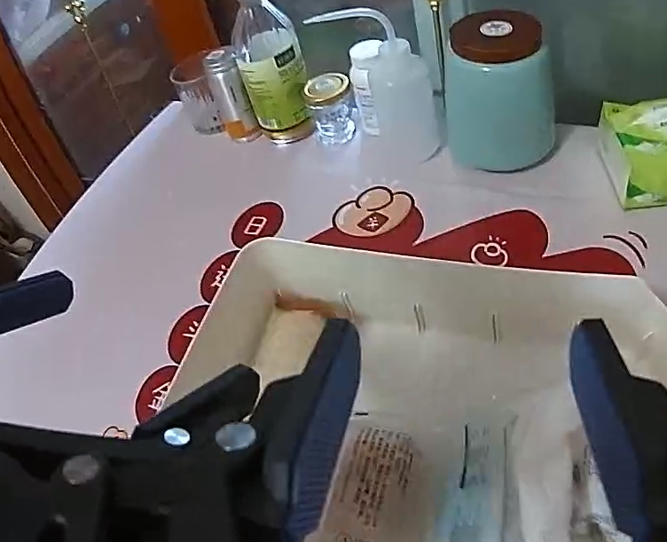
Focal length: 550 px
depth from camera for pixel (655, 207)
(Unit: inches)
Roughly 17.1 inches.
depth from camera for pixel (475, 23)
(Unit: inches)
Roughly 18.0 inches.
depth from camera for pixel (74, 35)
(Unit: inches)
Roughly 34.6 inches.
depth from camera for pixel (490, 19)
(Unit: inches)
Roughly 17.9 inches.
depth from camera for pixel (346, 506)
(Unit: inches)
Roughly 12.4 inches.
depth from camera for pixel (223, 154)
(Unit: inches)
Roughly 25.9 inches.
